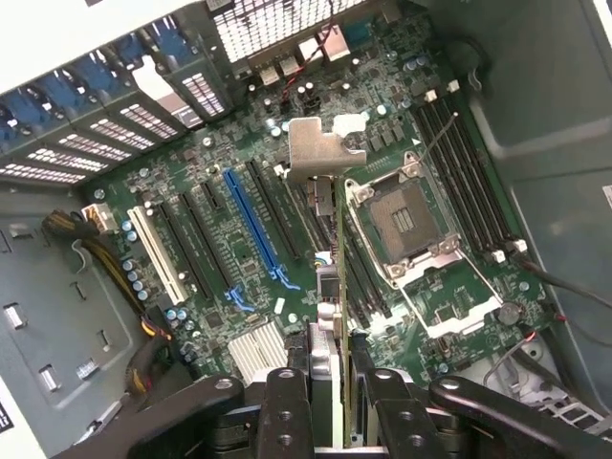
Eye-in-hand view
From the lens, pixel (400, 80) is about 31 cm away.
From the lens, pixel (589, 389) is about 33 cm away.
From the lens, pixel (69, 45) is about 16 cm away.
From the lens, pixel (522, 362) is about 35 cm away.
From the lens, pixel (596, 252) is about 25 cm away.
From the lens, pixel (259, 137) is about 31 cm away.
